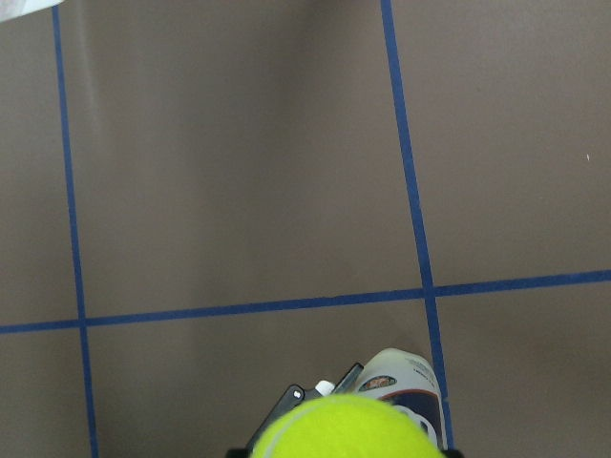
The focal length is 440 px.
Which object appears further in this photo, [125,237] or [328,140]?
[125,237]

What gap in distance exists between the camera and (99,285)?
0.521m

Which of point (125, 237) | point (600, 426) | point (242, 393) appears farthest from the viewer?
point (125, 237)

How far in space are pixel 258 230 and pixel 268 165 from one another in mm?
70

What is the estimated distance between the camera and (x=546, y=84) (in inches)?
15.78

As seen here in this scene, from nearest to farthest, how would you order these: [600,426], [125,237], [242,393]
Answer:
[600,426]
[242,393]
[125,237]

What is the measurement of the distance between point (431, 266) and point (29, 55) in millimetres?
552

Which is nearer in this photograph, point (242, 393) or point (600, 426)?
point (600, 426)

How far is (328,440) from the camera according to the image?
132 mm

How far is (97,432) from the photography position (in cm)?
51.7

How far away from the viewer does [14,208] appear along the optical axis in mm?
555

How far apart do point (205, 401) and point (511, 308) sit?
32.9cm

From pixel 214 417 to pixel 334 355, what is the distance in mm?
154

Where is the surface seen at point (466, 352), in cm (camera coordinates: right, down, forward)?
(15.1, 11.8, 41.4)

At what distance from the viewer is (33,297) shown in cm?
54.5

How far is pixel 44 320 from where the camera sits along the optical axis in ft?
1.772

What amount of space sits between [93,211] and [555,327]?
0.507 meters

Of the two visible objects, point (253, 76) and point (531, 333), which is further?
point (253, 76)

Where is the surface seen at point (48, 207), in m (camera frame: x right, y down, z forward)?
(-0.317, -0.024, 0.542)

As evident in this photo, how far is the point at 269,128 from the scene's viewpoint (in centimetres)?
46.9

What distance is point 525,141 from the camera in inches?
15.92

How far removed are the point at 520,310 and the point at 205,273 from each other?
319mm

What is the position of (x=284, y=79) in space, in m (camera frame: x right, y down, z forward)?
(-0.023, -0.156, 0.466)
